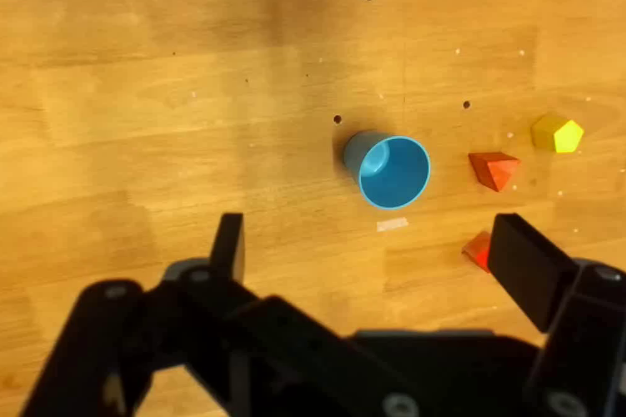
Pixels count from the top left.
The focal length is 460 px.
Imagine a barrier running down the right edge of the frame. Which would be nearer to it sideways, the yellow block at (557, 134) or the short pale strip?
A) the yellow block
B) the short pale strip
A
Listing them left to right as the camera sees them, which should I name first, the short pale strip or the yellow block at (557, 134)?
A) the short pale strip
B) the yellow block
A
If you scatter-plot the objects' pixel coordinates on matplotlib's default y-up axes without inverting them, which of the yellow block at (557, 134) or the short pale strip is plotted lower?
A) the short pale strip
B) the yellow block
B
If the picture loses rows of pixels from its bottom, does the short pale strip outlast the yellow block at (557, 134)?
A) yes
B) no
B
